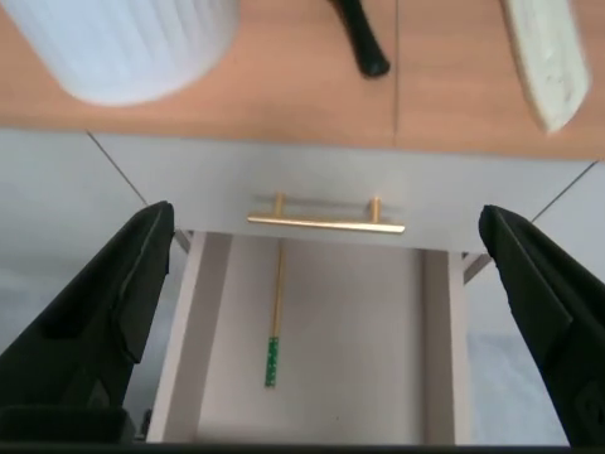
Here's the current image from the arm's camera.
Operator: So is the chopsticks at pixel (276, 315) further from the camera than 30 cm, would you say?
Robot: yes
Operator: How far is the holder at pixel (124, 44) from me, looking through this camera? I need it in centimeters. Just the number.
Robot: 23.9
Operator: the depth at the point at (202, 250)? I need it in centimeters. Just the number.
Robot: 52.6
Operator: In terms of distance to the camera, which is greater: the point at (24, 275) or the point at (168, 141)?
Robot: point at (24, 275)
Operator: Measure the holder at pixel (124, 44) to the chopsticks at pixel (276, 315), straight line. I need it in centimeters. Just the number.
Robot: 46.0
Operator: Compute the depth of the point at (72, 106) in camera coordinates. I need it in centimeters. Just the number.
Robot: 30.2
Operator: Where along the depth axis is the point at (290, 193), counting from the camera? I need it in centimeters. Just the number.
Robot: 34.6
